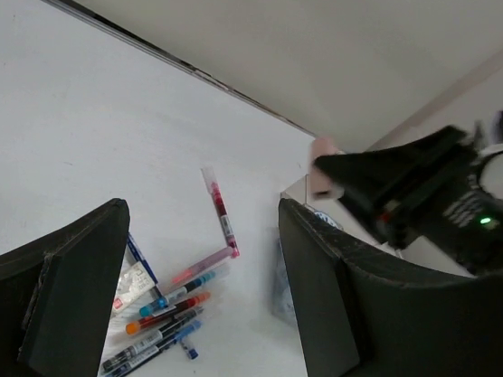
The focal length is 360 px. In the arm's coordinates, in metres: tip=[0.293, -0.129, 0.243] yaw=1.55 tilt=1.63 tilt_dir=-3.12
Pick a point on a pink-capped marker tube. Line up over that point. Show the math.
Pink-capped marker tube: pixel (212, 184)
Spot straight below the gripper: (45, 344)
Offset right in the image ≈ 0.161 m
Offset up in the image ≈ 0.247 m
Image right, in the arm's axes = (cos(yaw), sin(yaw)) = (cos(1.55), sin(1.55)) = (0.021, 1.000)
Image up, in the arm's axes = (-sin(yaw), cos(yaw)) = (-1.000, 0.021)
Move = offset right × image right + offset up × image up = 0.161 × (0.021, 1.000) + 0.247 × (-1.000, 0.021) = (-0.244, 0.166) m
Target = tip + move = (0.293, -0.129) + (-0.244, 0.166) = (0.049, 0.037) m
Distance to move = √((-0.244)² + 0.166²) = 0.295 m
Lined up before the move (within 0.02 m)? 0.295 ≥ 0.02, so no
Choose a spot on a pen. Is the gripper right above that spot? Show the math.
Pen: pixel (146, 322)
Spot straight below the gripper: (45, 344)
Offset right in the image ≈ 0.080 m
Offset up in the image ≈ 0.031 m
Image right, in the arm's axes = (cos(yaw), sin(yaw)) = (cos(1.55), sin(1.55)) = (0.021, 1.000)
Image up, in the arm's axes = (-sin(yaw), cos(yaw)) = (-1.000, 0.021)
Move = offset right × image right + offset up × image up = 0.080 × (0.021, 1.000) + 0.031 × (-1.000, 0.021) = (-0.029, 0.081) m
Target = tip + move = (0.293, -0.129) + (-0.029, 0.081) = (0.264, -0.048) m
Distance to move = √((-0.029)² + 0.081²) = 0.086 m
Lined up (within 0.02 m)? 0.086 ≥ 0.02, so no
